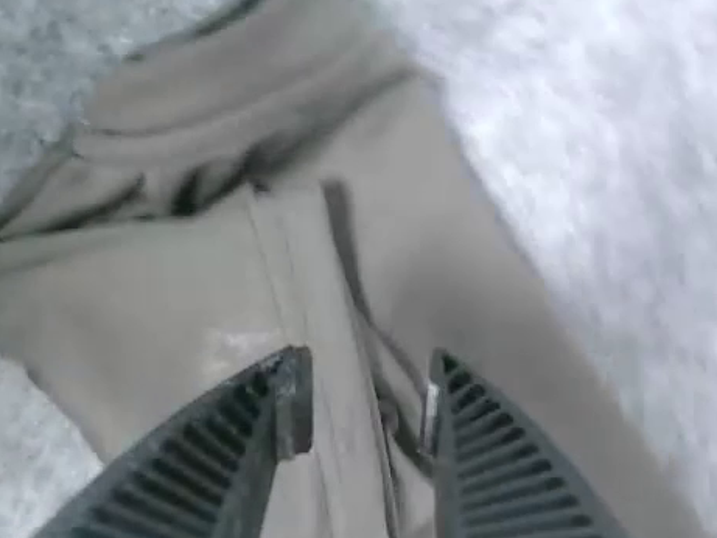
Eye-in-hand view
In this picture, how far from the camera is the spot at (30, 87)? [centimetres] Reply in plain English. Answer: The spot at (30, 87) lies at roughly 17.6 cm from the camera.
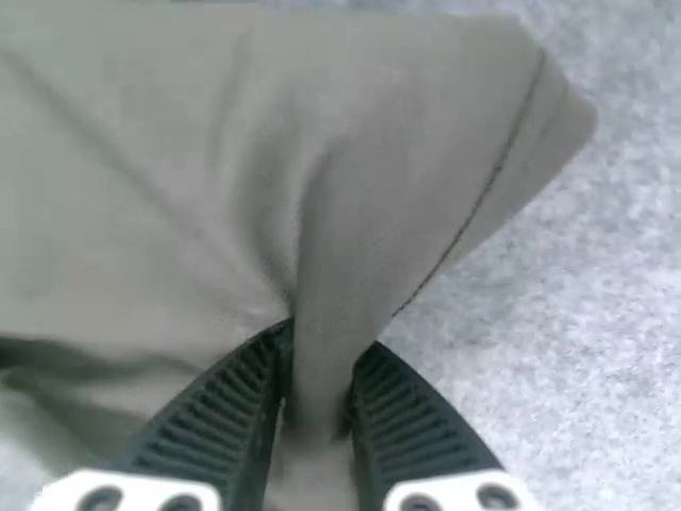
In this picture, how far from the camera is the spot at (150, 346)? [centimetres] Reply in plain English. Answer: The spot at (150, 346) lies at roughly 16.9 cm from the camera.
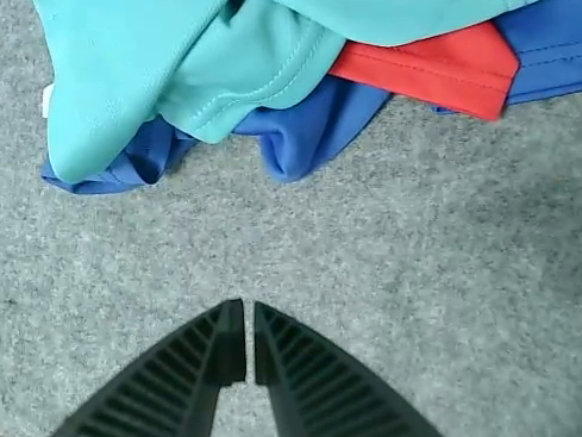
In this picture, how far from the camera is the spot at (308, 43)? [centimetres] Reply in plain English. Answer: The spot at (308, 43) lies at roughly 20.1 cm from the camera.
